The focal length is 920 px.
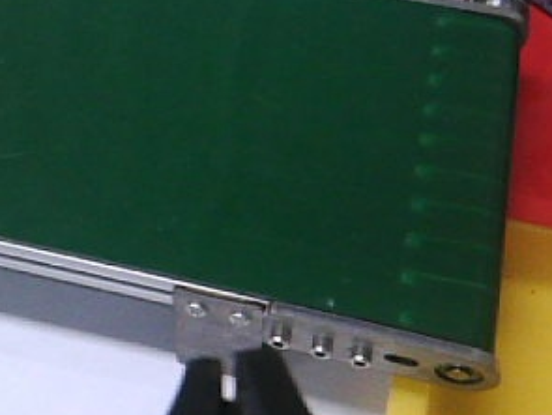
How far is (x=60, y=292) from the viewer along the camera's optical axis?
1.274 feet

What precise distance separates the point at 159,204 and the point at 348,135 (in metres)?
0.078

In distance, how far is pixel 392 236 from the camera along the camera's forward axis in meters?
0.332

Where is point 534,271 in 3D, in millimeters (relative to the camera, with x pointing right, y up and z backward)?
(109, -27, -401)

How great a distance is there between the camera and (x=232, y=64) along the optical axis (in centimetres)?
36.6

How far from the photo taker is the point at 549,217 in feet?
1.262

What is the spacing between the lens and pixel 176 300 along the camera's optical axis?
325mm

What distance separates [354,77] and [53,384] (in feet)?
0.565

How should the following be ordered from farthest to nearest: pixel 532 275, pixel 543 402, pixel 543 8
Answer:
1. pixel 543 8
2. pixel 532 275
3. pixel 543 402

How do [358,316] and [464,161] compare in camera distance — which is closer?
[358,316]

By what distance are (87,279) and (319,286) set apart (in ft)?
0.271

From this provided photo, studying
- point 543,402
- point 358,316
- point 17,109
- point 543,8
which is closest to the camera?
point 358,316

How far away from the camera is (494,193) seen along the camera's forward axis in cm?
34.4

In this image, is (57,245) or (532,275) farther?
(532,275)

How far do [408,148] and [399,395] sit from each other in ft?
0.302

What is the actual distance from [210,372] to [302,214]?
0.744ft

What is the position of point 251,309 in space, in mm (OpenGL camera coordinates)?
(-8, -35, -318)

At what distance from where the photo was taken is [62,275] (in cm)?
32.9

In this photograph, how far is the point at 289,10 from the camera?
381mm

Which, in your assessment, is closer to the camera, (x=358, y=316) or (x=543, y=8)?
(x=358, y=316)

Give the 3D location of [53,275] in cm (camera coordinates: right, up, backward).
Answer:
(-8.0, -2.5, -33.0)

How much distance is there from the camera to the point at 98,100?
35.3 centimetres

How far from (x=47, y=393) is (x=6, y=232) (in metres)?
0.080
